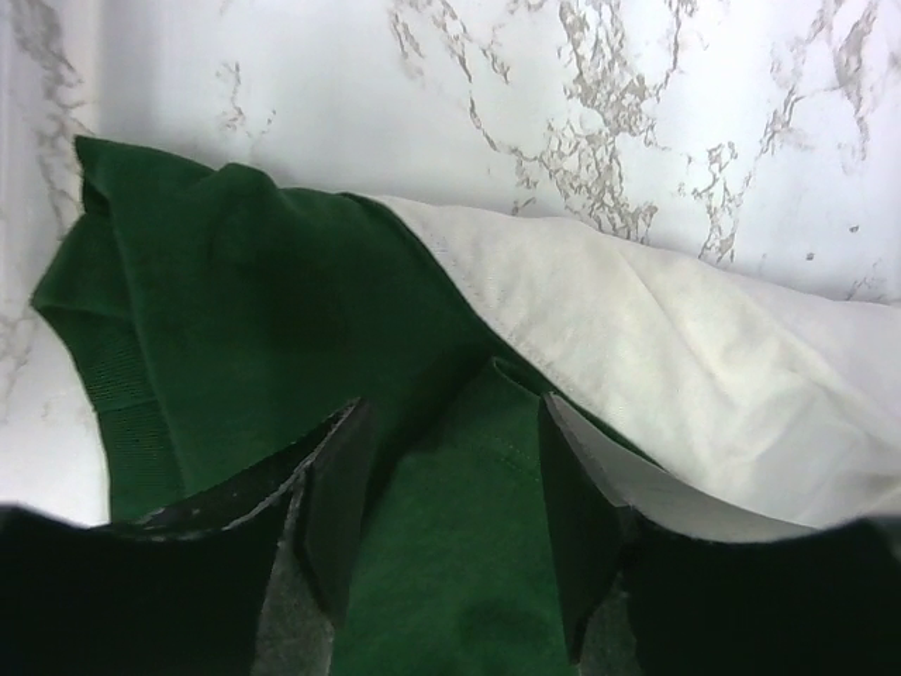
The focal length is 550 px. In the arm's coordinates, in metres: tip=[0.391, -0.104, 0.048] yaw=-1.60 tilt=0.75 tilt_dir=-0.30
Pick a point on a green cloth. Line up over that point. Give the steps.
Green cloth: pixel (223, 306)
Where the gripper would land: (440, 394)
Error right in the picture ≈ -0.058 m
Error up in the picture ≈ 0.028 m
Picture right, in the arm's axes = (cos(yaw), sin(yaw)) = (cos(-1.60), sin(-1.60)) = (-0.029, -1.000)
Picture up, in the arm's axes = (-sin(yaw), cos(yaw)) = (1.000, -0.029)
Move = error right × picture right + error up × picture up = -0.058 × (-0.029, -1.000) + 0.028 × (1.000, -0.029) = (0.030, 0.057) m
New position = tip + move = (0.391, -0.104) + (0.030, 0.057) = (0.421, -0.047) m
Distance to move = √(0.030² + 0.057²) = 0.064 m
Already lined up (within 0.02 m)? 0.064 ≥ 0.02, so no
